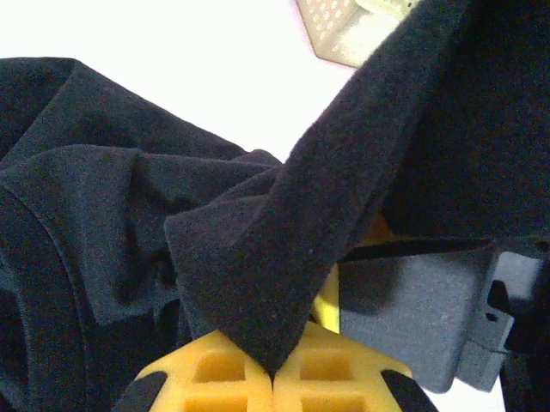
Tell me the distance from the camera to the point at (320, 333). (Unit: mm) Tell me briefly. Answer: Around 78 millimetres.
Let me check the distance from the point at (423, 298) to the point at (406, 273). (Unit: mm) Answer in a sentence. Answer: It comes to 8 millimetres.
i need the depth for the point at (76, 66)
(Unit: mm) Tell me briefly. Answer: Maybe 198 millimetres.
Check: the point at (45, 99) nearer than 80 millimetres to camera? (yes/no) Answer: No
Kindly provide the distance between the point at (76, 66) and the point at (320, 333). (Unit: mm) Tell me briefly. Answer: Roughly 207 millimetres in a straight line.
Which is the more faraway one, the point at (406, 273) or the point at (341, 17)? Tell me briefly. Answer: Probably the point at (341, 17).
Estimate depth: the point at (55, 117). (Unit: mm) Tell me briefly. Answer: Depth: 179 millimetres.
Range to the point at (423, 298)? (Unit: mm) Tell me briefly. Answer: 84 millimetres.
